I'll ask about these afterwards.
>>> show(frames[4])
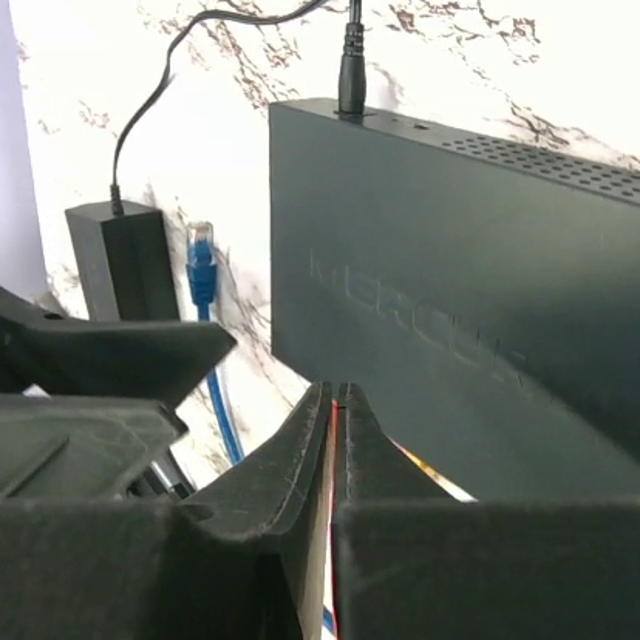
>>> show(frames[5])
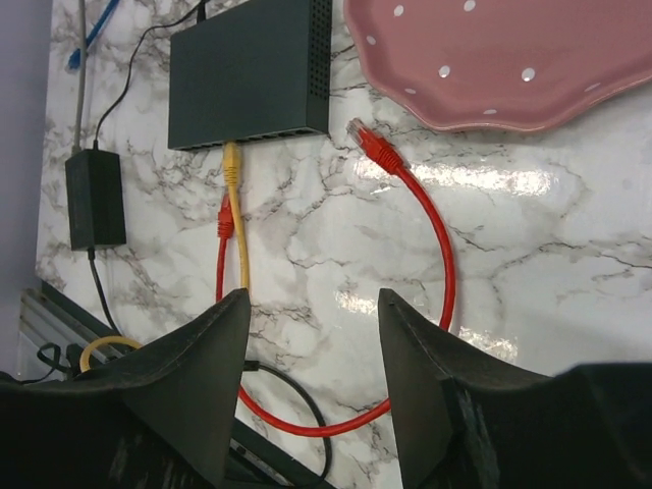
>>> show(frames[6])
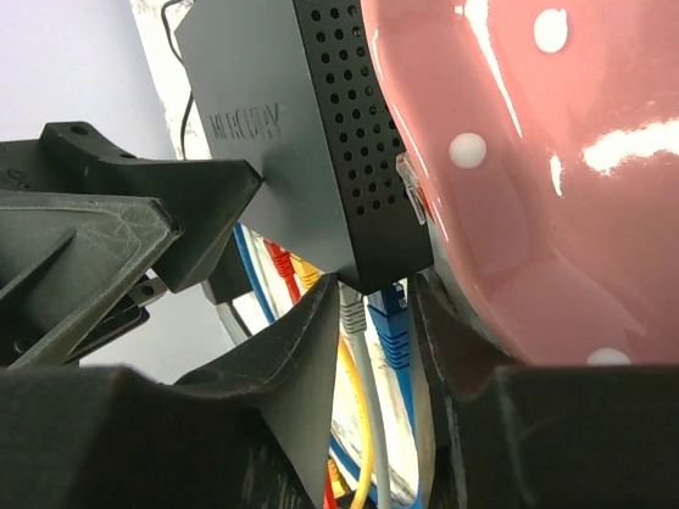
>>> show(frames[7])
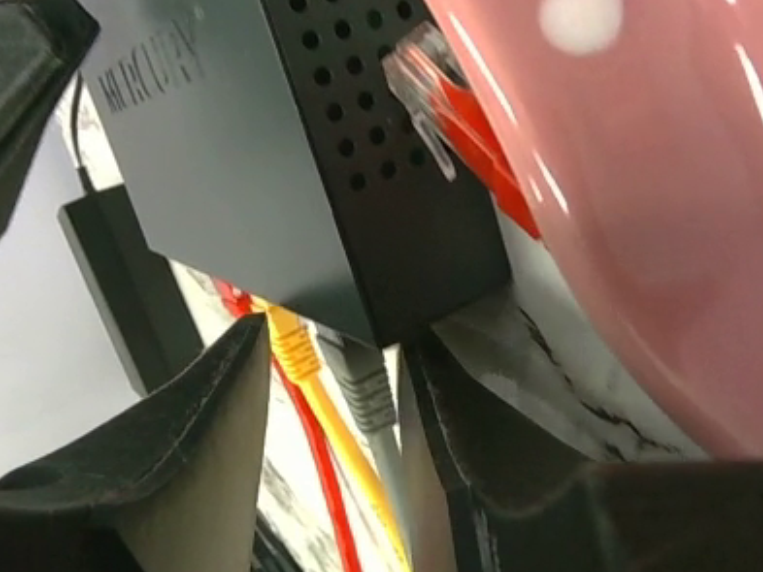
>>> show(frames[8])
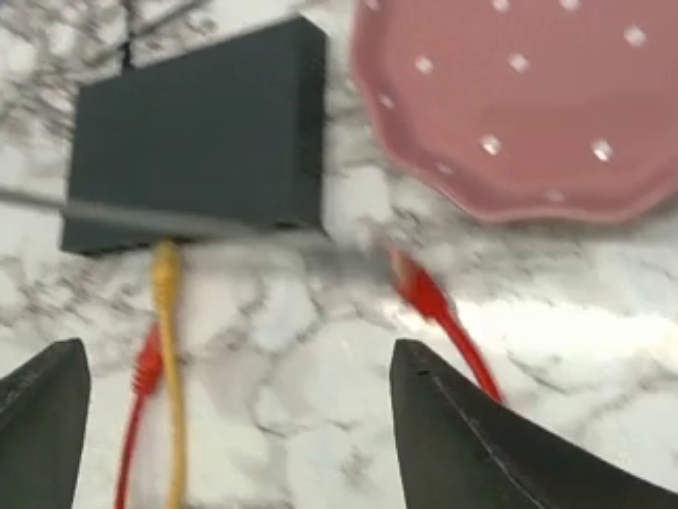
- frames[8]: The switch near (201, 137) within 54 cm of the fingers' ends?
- yes
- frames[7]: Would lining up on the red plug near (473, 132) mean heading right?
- yes
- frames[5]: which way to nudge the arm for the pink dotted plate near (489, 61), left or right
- For the pink dotted plate near (489, 61), it's right.
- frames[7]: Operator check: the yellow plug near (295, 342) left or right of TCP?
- Left for the yellow plug near (295, 342).
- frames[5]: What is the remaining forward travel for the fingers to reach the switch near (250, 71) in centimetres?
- Roughly 20 cm ahead of the tips.
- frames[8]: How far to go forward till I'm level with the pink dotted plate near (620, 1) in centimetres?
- About 19 cm, forward only.
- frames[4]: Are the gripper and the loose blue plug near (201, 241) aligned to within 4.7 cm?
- no
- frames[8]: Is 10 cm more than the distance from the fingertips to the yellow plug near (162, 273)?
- no
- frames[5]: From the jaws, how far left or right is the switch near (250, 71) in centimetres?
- Looks like 5 cm left.
